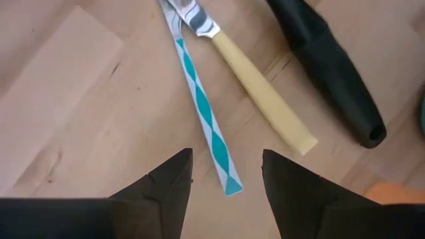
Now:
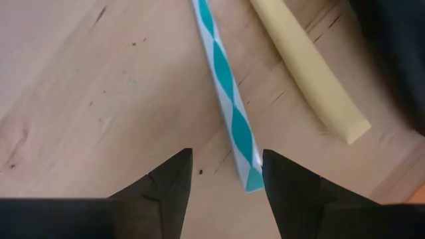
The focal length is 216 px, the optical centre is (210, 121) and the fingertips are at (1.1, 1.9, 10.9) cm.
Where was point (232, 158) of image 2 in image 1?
[214, 170]
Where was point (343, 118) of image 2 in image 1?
[296, 136]
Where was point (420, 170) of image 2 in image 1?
[368, 173]
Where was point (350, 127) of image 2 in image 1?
[301, 142]
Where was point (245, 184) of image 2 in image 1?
[224, 189]
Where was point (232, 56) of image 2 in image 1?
[210, 94]
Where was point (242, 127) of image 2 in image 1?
[220, 147]
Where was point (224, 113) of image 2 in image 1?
[206, 136]
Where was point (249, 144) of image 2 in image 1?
[226, 159]
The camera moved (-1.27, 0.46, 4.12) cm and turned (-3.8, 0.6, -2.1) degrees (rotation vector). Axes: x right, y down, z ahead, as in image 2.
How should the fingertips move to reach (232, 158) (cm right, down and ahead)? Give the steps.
In image 1: (214, 170)
Lens distortion: small
Corrected for the turn = (214, 170) rotated by (3.8, -0.6, 2.1) degrees = (210, 155)
Shift in x = 210 − 232 = -22 px
Pixels from centre = 210 − 210 = 0 px
Depth = (focal length × move right − pixels from centre × move ahead) / shift = (216 × (-1.27) − 0 × 4.12) / (-22) = (-274.32 − 0) / (-22) = -274.32 / (-22) = 12.5 cm
Right of the camera = (x − centre x) × depth / focal length = (232 − 210) × 12.5 / 216 = 1.3 cm
Down from the camera = (y − centre y) × depth / focal length = (158 − 121) × 12.5 / 216 = 2.1 cm
From the fingertips = (right, down, depth) − fingertips = (1.3, 2.1, 12.5) − (1.1, 1.9, 10.9) = (0.2, 0.2, 1.6) cm
Would the fingertips close on that exact spot? maybe
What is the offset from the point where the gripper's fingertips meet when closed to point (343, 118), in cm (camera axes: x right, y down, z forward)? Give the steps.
In image 1: (296, 136)
Lens distortion: small
Corrected for the turn = (296, 136) rotated by (3.8, -0.6, 2.1) degrees = (293, 125)
Shift in x = 293 − 343 = -50 px
Pixels from centre = 293 − 210 = 83 px
Depth = (focal length × move right − pixels from centre × move ahead) / shift = (216 × (-1.27) − 83 × 4.12) / (-50) = (-274.32 − 341.96) / (-50) = -616.28 / (-50) = 12.3 cm
Right of the camera = (x − centre x) × depth / focal length = (343 − 210) × 12.3 / 216 = 7.6 cm
Down from the camera = (y − centre y) × depth / focal length = (118 − 121) × 12.3 / 216 = -0.2 cm
From the fingertips = (right, down, depth) − fingertips = (7.6, -0.2, 12.3) − (1.1, 1.9, 10.9) = (6.5, -2.1, 1.4) cm
Would the fingertips close on that exact spot? no
